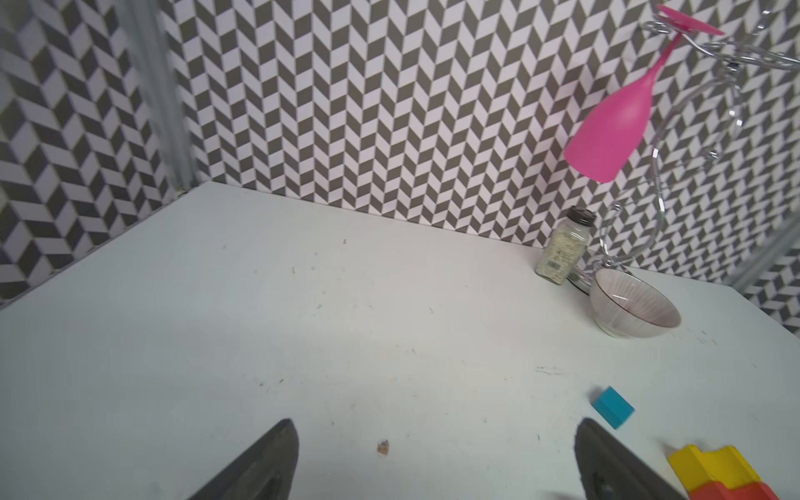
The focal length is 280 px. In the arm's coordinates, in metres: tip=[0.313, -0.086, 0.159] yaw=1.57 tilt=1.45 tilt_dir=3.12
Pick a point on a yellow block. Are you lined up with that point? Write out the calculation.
Yellow block: at (723, 466)
Spot straight below the gripper: below the image
Error right in the image: about 0.314 m
Error up in the image: about 0.072 m
Image right, in the arm's axes = (cos(yaw), sin(yaw)) = (cos(1.57), sin(1.57)) = (0.001, 1.000)
Image up, in the arm's axes = (-sin(yaw), cos(yaw)) = (-1.000, 0.001)
Move = error right * image right + error up * image up = 0.314 * (0.001, 1.000) + 0.072 * (-1.000, 0.001) = (-0.072, 0.314) m
Goal = tip + move = (0.313, -0.086) + (-0.072, 0.314) = (0.241, 0.228) m
Distance to move = sqrt((-0.072)^2 + 0.314^2) = 0.322 m
Lined up (within 0.02 m)? 0.322 >= 0.02, so no
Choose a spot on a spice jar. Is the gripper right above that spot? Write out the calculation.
Spice jar: at (571, 236)
Spot straight below the gripper: below the image
Error right in the image: about 0.235 m
Error up in the image: about 0.338 m
Image right, in the arm's axes = (cos(yaw), sin(yaw)) = (cos(1.57), sin(1.57)) = (0.001, 1.000)
Image up, in the arm's axes = (-sin(yaw), cos(yaw)) = (-1.000, 0.001)
Move = error right * image right + error up * image up = 0.235 * (0.001, 1.000) + 0.338 * (-1.000, 0.001) = (-0.338, 0.235) m
Goal = tip + move = (0.313, -0.086) + (-0.338, 0.235) = (-0.025, 0.149) m
Distance to move = sqrt((-0.338)^2 + 0.235^2) = 0.412 m
Lined up (within 0.02 m)? 0.412 >= 0.02, so no
